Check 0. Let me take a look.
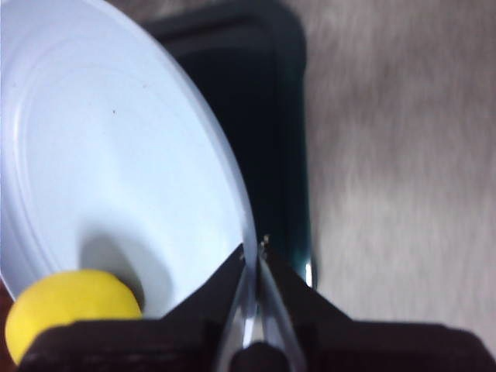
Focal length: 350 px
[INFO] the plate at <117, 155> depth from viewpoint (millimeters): 169
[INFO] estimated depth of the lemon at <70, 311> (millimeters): 167
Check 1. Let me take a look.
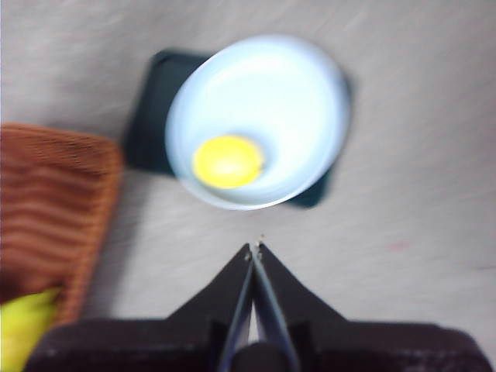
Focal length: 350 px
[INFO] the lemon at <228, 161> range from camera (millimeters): 358
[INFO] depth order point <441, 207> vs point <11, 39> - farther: point <11, 39>
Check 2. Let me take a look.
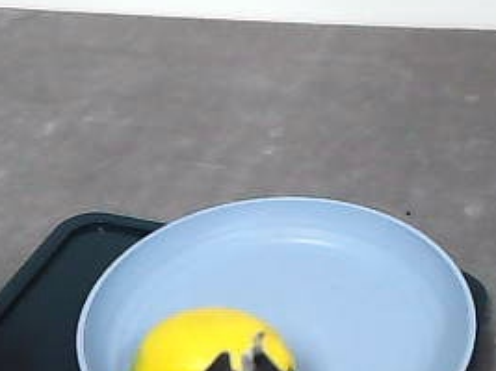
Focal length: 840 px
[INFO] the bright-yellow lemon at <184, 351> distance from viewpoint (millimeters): 367
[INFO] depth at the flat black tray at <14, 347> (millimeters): 455
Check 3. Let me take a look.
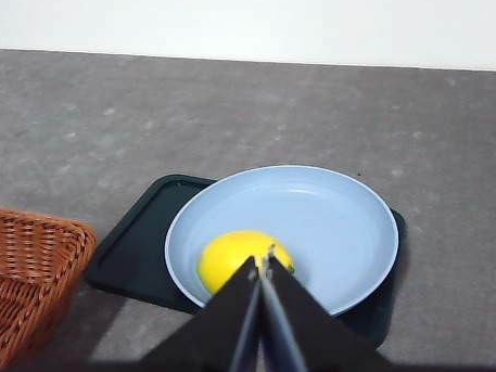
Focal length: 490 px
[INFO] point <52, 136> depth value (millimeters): 668
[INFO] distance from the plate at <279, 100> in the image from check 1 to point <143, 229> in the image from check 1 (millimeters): 227
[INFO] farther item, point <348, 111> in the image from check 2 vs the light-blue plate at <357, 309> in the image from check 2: point <348, 111> in the image from check 2
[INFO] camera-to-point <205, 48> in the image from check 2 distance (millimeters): 767
